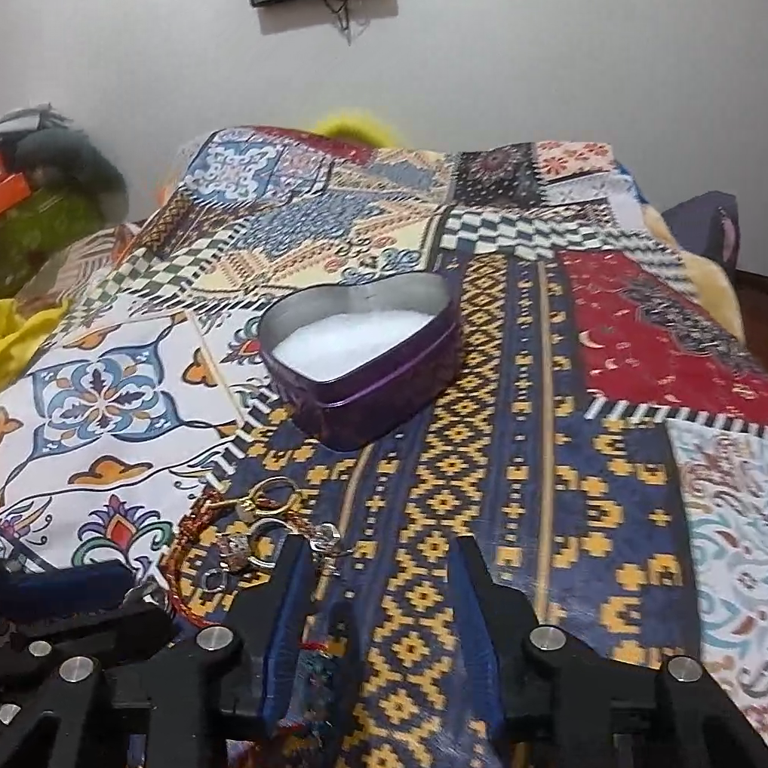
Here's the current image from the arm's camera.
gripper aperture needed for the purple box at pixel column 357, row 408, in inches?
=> The purple box at pixel column 357, row 408: about 3.5 in.
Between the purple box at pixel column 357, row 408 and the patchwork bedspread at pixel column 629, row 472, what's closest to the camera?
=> The closer one is the patchwork bedspread.
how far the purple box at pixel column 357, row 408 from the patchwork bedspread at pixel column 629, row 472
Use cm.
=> My estimate is 10.8 cm.
